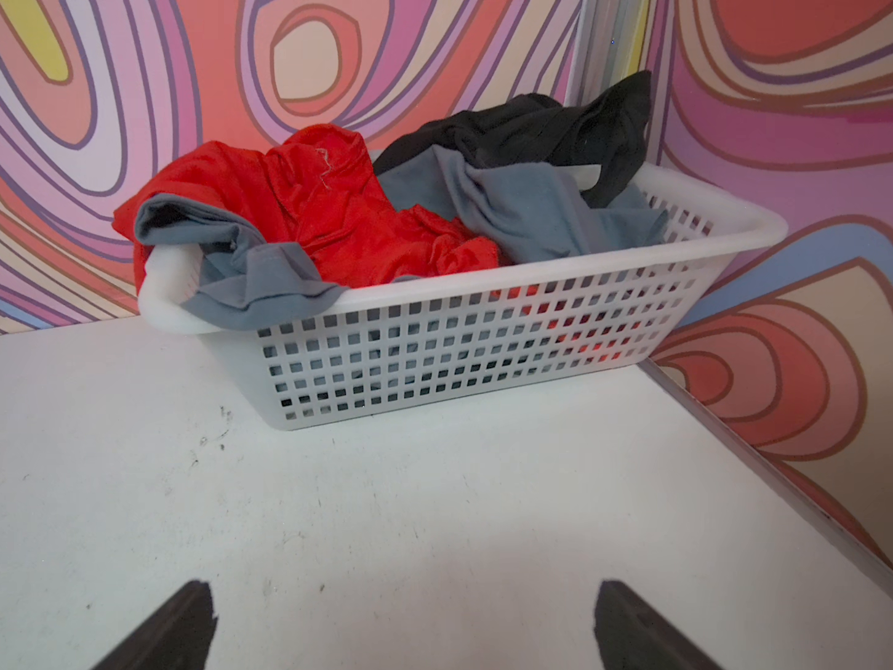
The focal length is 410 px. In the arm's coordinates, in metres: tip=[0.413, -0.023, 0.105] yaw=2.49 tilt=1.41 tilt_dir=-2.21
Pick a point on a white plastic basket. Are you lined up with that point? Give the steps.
White plastic basket: at (469, 358)
Going straight down, the gripper lands: below the image
Gap right in the image ≈ 0.041 m
Gap up in the image ≈ 0.156 m
Image right, in the arm's axes = (cos(yaw), sin(yaw)) = (cos(2.49), sin(2.49)) = (-0.795, 0.606)
Image up, in the arm's axes = (-sin(yaw), cos(yaw)) = (-0.606, -0.795)
Move = gap right · image right + gap up · image up = 0.041 · (-0.795, 0.606) + 0.156 · (-0.606, -0.795) = (-0.127, -0.099) m
Goal = tip + move = (0.413, -0.023) + (-0.127, -0.099) = (0.286, -0.122) m
Distance to move = √((-0.127)² + (-0.099)²) = 0.161 m
Lined up (within 0.02 m)? 0.161 ≥ 0.02, so no
